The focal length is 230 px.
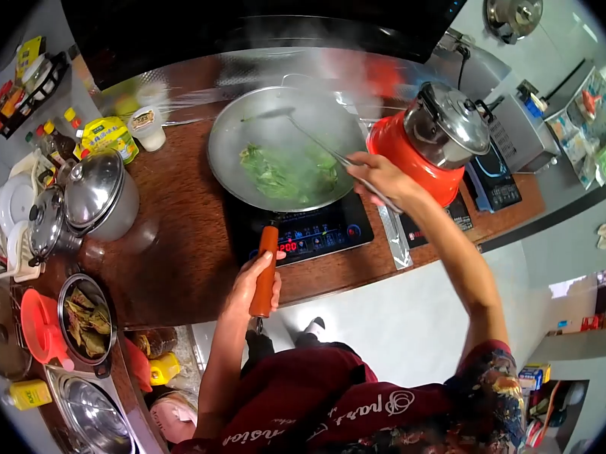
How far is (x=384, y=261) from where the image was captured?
0.58 metres

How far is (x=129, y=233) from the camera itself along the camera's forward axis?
1.620ft

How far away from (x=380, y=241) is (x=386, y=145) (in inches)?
11.77

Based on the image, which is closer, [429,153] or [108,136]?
[108,136]

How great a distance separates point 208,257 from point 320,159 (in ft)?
1.16

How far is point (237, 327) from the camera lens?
1.038 feet

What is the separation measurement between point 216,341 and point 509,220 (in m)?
1.22

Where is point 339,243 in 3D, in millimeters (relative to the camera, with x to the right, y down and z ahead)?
(85, 38, 531)

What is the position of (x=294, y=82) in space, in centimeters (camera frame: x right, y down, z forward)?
(-3.2, -47.7, 66.5)

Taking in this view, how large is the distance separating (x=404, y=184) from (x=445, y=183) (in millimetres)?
468

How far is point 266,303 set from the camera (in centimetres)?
33.3

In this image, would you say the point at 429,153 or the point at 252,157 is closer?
the point at 252,157

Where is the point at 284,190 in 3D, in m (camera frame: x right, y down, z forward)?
(-0.042, -0.082, 0.523)

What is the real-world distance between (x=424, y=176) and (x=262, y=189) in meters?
0.48

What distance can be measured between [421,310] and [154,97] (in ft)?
5.91

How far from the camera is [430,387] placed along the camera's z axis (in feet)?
0.64

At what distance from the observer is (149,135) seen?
1.653ft

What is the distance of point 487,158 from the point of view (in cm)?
73.8

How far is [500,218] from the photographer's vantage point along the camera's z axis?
2.495 ft

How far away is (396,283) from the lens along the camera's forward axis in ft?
4.73
